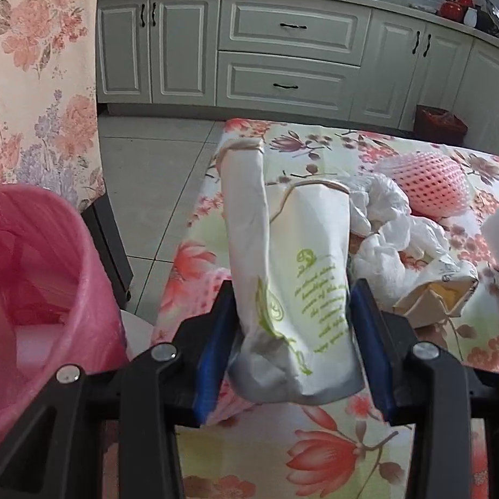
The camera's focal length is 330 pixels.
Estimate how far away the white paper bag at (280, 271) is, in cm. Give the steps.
Real size ≈ 4.0 cm
Opposite edges: (231, 274), (346, 268)
Size in pixels = √((346 - 231)² + (274 - 268)²) = 115 px
Distance from the camera = focal length · real size / size in pixels = 330 · 4.0 / 115 = 11.5 cm
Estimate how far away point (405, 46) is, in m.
1.509
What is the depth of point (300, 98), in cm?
172.4
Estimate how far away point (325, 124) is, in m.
1.820
